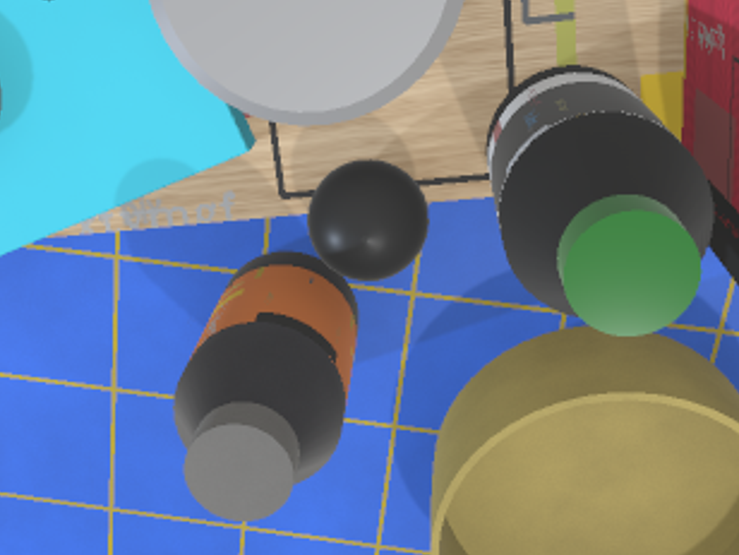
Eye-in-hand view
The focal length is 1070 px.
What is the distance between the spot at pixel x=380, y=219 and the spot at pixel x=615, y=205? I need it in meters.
0.102
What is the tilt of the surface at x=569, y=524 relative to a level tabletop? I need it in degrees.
0
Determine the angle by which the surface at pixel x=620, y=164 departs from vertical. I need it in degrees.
29
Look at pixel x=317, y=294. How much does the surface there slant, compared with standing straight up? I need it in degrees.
0
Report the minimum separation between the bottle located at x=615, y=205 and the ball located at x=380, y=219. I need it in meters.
0.022
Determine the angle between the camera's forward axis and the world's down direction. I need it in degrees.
20
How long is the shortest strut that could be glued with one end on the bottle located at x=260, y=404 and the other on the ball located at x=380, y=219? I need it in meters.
0.007
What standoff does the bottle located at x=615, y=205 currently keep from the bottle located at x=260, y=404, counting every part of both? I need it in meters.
0.062
